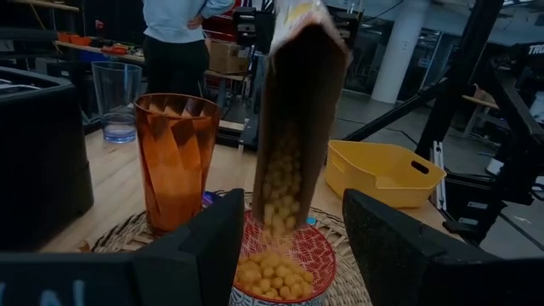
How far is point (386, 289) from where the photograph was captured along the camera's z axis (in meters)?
0.075

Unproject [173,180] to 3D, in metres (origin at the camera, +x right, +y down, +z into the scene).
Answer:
(-0.107, 0.027, 0.295)

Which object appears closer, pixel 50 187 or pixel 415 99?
pixel 50 187

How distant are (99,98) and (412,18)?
557.7 cm

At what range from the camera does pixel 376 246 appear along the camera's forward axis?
8.0cm

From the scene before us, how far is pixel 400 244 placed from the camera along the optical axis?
0.220 ft

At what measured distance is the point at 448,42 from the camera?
4922 mm

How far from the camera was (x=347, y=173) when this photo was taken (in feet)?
1.550

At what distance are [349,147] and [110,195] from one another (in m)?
0.432

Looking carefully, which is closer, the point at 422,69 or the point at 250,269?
the point at 250,269

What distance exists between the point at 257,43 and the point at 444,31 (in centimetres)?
579.9

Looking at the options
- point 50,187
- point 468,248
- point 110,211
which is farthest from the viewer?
point 110,211

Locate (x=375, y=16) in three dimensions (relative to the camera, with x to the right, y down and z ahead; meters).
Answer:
(1.815, -2.488, 4.889)

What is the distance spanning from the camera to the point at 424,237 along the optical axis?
0.066m

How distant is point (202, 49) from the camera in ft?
6.629

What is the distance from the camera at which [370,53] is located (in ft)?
16.688

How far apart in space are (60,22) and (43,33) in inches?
18.51

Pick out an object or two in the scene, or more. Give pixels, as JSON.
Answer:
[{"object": "red bowl", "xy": [285, 254]}]
